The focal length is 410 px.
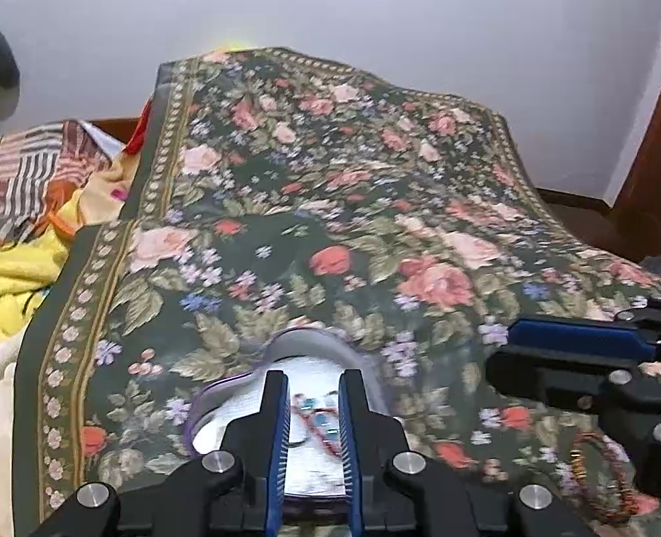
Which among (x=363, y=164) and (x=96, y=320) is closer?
(x=96, y=320)

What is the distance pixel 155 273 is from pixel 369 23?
4.590 ft

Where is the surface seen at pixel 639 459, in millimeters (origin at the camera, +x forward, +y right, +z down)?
(71, 76, 45)

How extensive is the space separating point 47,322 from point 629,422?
0.999ft

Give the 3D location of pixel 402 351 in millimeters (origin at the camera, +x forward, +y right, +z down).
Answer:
(254, 46, 52)

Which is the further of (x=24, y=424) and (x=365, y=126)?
(x=365, y=126)

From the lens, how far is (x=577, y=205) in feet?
6.821

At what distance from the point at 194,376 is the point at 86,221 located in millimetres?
325

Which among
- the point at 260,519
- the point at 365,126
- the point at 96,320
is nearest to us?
the point at 260,519

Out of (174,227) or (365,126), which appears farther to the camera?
(365,126)

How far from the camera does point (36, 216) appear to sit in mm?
635

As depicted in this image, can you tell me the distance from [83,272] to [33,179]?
623 millimetres

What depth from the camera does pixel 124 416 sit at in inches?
7.32

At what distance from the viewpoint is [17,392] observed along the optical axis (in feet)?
0.625

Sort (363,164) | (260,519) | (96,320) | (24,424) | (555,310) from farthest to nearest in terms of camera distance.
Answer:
(363,164) > (555,310) > (96,320) > (24,424) > (260,519)

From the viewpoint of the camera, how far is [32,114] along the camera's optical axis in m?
1.213

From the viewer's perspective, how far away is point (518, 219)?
0.643 metres

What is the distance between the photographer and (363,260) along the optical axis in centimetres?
29.5

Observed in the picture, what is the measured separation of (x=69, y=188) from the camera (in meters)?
0.709

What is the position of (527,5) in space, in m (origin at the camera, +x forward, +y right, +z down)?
(1.301, 0.819, -1.091)

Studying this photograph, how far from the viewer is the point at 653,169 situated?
1.623 m

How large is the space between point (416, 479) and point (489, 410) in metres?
0.196

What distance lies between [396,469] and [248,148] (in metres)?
0.543
